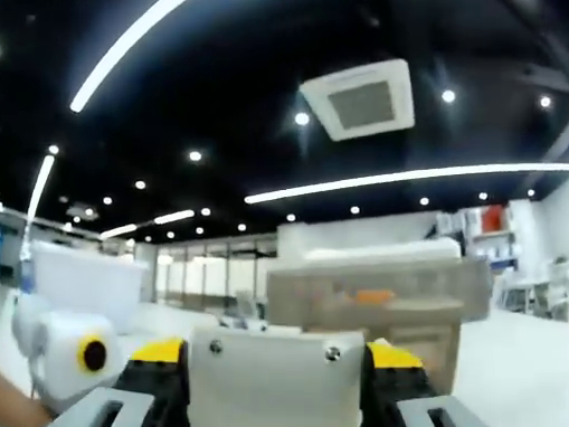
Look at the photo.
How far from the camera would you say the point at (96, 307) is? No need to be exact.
Roughly 0.5 m from the viewpoint.
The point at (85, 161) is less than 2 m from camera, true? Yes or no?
no
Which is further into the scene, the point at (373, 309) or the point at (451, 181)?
The point at (451, 181) lies farther out.
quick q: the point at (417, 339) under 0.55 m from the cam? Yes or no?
yes
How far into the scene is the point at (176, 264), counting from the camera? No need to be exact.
The depth is 5.5 m.
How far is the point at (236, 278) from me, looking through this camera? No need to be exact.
Its depth is about 5.5 m.
